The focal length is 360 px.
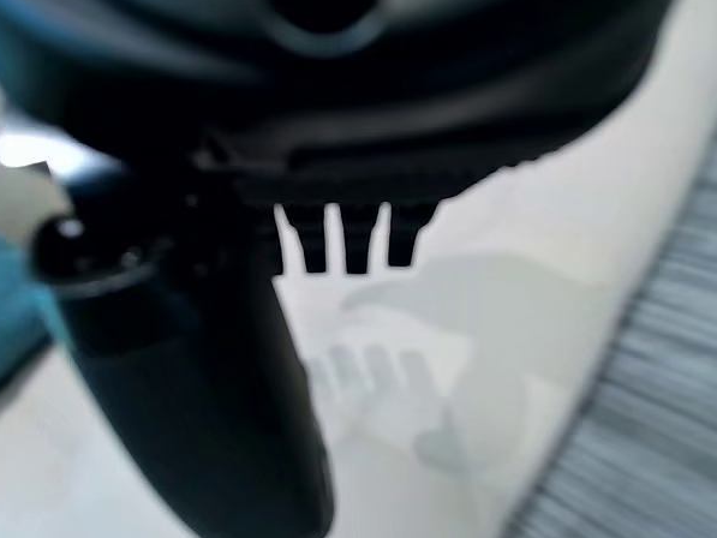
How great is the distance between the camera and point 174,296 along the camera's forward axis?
0.064 meters

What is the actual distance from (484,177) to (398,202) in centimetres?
1.7

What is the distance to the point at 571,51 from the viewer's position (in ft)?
0.163

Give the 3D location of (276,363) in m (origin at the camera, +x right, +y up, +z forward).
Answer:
(-0.019, -0.022, 0.082)

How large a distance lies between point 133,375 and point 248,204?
39mm

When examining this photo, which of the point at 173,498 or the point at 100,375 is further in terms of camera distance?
the point at 173,498

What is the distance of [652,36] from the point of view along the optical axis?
53mm

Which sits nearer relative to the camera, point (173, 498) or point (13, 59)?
point (13, 59)

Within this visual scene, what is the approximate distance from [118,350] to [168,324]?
0.010 m

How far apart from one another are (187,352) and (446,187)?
0.058 m

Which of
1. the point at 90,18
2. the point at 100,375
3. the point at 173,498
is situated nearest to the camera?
the point at 90,18

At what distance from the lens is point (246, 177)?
6.0cm

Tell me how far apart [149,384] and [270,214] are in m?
0.042

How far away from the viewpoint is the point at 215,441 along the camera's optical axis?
3.16 inches

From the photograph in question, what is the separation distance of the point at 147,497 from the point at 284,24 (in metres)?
0.266

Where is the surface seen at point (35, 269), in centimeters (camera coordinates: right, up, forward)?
(-5.5, 0.0, 6.1)

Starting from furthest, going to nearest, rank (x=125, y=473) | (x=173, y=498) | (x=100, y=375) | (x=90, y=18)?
(x=125, y=473) > (x=173, y=498) > (x=100, y=375) > (x=90, y=18)

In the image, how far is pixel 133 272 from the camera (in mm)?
60

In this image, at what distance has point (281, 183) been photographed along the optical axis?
0.205 ft

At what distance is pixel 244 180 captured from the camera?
6.1cm

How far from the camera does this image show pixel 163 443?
0.253 ft

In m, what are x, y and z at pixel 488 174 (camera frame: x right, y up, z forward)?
(0.024, 0.017, 0.068)

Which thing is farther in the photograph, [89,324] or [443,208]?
[443,208]
